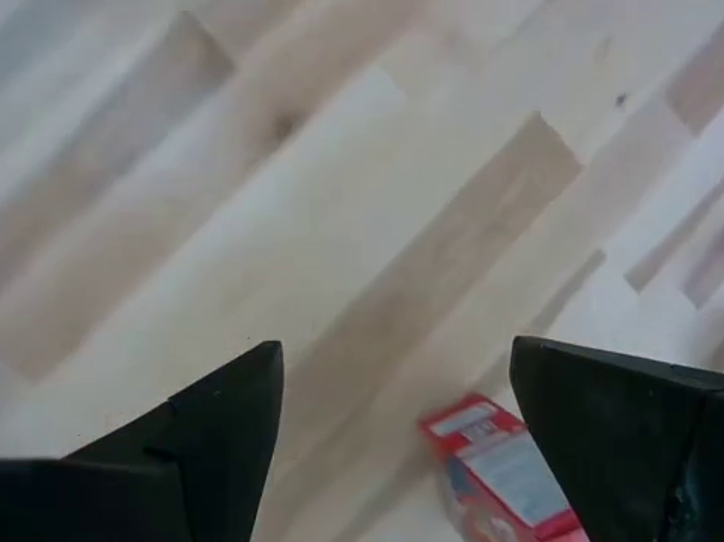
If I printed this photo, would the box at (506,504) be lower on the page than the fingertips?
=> Yes.
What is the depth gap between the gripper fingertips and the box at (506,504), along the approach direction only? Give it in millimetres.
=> Roughly 74 millimetres ahead of the tips.
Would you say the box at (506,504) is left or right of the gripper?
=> From what I can see, right.
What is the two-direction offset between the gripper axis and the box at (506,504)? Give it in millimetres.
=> Go 59 millimetres right and 115 millimetres down.
